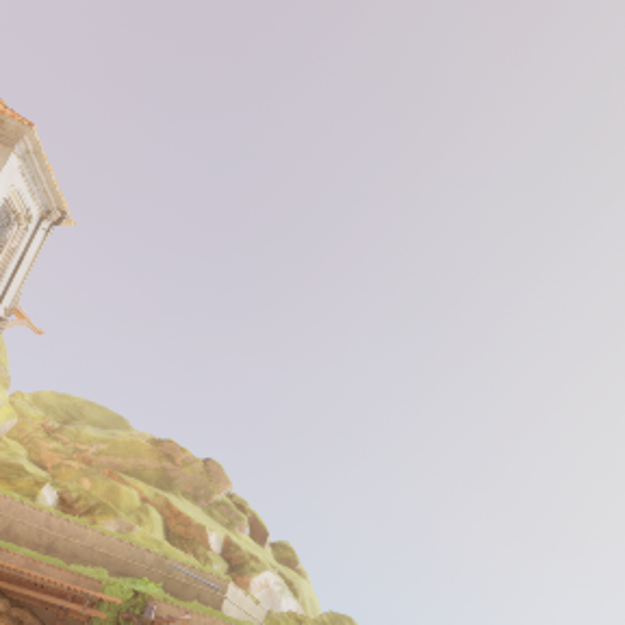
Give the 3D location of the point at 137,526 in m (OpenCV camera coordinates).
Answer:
(-7.01, 8.62, 26.34)

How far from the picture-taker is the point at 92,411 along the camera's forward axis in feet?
128

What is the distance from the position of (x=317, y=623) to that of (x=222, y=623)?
33.7 feet

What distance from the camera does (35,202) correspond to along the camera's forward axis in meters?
20.6

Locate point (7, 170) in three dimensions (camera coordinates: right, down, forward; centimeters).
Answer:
(-821, -368, 1864)

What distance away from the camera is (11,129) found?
18.8 meters

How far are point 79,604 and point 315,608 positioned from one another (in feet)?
58.4

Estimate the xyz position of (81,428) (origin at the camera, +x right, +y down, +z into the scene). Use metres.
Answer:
(-11.79, 6.03, 33.90)

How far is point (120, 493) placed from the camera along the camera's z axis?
2929 cm

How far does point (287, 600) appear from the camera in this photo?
101 feet

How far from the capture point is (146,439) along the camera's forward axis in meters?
35.6

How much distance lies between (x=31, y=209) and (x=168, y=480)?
1741 cm

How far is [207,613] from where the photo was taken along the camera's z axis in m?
20.2

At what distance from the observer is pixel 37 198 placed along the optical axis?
20511mm

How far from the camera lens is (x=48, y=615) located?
1814 centimetres
